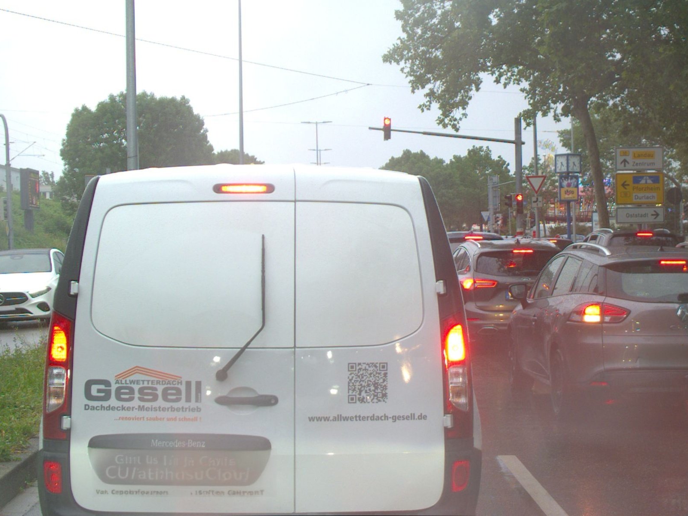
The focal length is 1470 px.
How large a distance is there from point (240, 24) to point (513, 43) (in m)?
41.6

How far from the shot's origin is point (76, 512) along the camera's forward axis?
5459 millimetres

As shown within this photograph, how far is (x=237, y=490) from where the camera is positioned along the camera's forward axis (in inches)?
214

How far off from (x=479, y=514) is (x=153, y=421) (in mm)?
1264

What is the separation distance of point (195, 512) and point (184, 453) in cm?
22

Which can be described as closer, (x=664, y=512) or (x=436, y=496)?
(x=436, y=496)

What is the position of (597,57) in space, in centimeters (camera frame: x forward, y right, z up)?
(3572, 613, 482)

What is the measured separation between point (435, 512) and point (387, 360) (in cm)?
60

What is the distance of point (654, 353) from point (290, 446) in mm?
6388

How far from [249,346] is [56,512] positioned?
95 cm

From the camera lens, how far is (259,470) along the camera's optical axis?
542 cm

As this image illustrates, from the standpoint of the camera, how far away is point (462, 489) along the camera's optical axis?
553 cm

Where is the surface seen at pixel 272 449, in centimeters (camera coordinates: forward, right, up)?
(548, -27, -71)

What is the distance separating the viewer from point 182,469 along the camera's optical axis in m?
5.46

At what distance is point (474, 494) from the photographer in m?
5.54

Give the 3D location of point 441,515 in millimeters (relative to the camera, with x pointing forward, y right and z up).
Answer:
(5529, 365, -959)

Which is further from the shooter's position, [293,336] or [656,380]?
[656,380]

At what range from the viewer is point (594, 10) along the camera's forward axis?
34864 millimetres

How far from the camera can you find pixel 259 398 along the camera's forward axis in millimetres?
5485

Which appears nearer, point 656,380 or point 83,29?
point 83,29

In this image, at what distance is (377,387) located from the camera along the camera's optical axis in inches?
216
